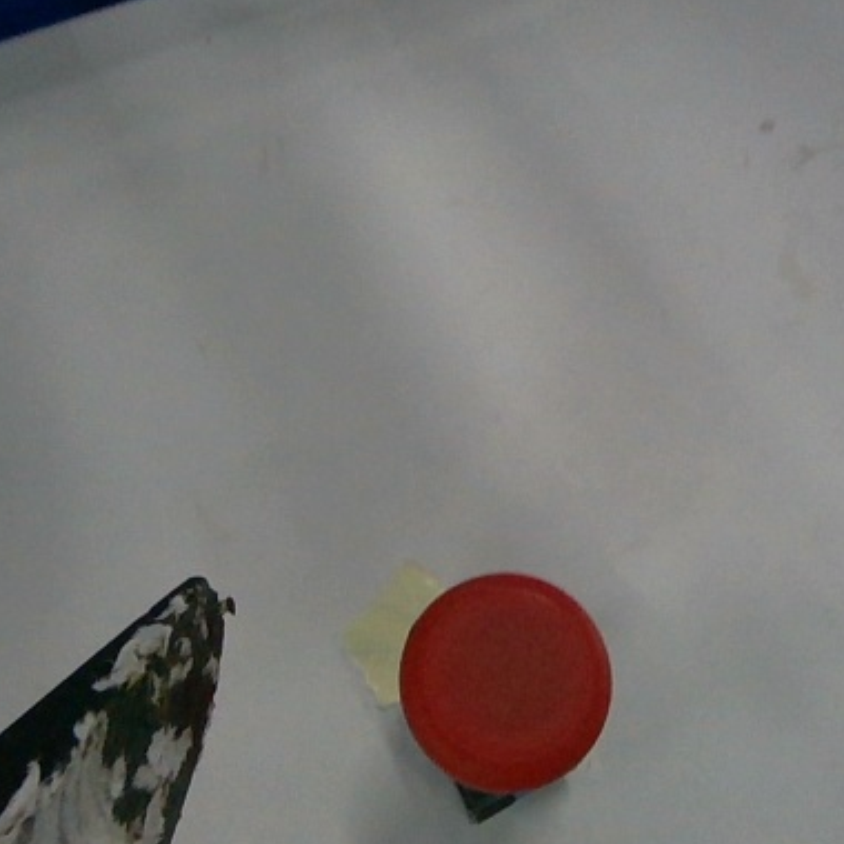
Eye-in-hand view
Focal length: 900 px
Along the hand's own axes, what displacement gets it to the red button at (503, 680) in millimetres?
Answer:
Shift 11 mm to the left, 51 mm down and 36 mm forward.
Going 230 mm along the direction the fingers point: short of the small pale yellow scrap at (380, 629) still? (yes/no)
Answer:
No
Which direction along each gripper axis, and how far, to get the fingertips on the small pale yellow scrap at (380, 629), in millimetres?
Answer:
Using the gripper's own axes, the move from the fingertips to the small pale yellow scrap at (380, 629) is 44 mm to the left, 97 mm down and 95 mm forward.
